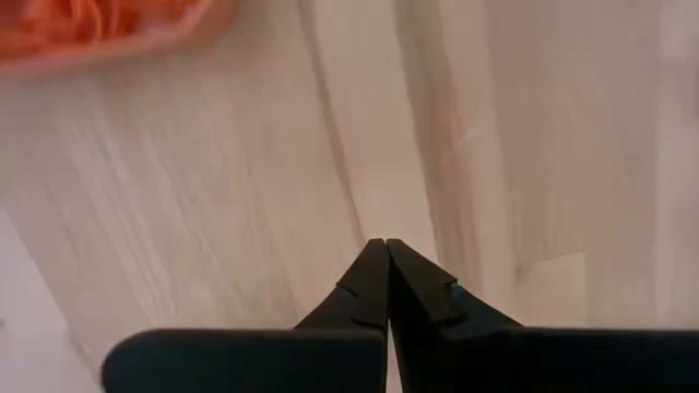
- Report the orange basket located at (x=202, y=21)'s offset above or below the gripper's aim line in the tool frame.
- up: 7.8 centimetres
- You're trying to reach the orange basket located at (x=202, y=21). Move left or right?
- left
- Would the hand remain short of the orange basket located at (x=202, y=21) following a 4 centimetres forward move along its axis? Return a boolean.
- true
